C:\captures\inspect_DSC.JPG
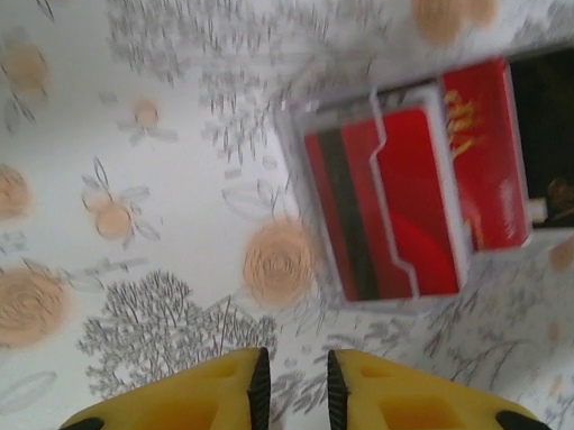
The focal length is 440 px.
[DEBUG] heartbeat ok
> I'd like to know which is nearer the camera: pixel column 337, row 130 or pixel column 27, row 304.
pixel column 27, row 304
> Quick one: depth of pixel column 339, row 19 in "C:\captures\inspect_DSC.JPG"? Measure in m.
~0.213 m
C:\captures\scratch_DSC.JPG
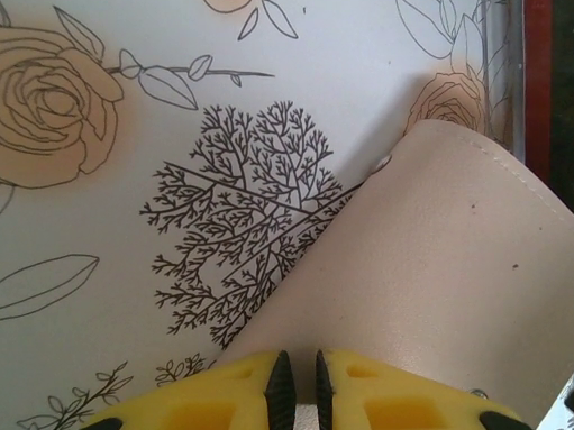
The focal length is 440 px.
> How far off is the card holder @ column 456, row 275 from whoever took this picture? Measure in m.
~0.098 m
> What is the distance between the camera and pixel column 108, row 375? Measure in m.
~0.087 m
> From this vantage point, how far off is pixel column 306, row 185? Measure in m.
~0.104 m
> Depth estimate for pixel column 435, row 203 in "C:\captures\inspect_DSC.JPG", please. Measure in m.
~0.184 m
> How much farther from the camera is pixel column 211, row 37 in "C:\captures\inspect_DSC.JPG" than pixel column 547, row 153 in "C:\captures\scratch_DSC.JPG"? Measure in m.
0.047 m
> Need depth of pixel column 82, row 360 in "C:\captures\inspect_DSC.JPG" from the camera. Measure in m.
~0.164 m
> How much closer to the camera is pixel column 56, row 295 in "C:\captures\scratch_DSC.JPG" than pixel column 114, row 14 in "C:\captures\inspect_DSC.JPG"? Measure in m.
0.080 m
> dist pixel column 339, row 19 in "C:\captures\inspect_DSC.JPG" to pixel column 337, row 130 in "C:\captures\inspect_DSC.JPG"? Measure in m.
~0.065 m
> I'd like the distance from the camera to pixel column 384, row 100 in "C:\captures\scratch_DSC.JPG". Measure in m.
~0.112 m
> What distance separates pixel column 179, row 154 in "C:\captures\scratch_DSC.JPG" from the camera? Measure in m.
~0.086 m
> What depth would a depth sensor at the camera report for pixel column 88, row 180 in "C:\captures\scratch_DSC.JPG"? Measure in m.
~0.078 m
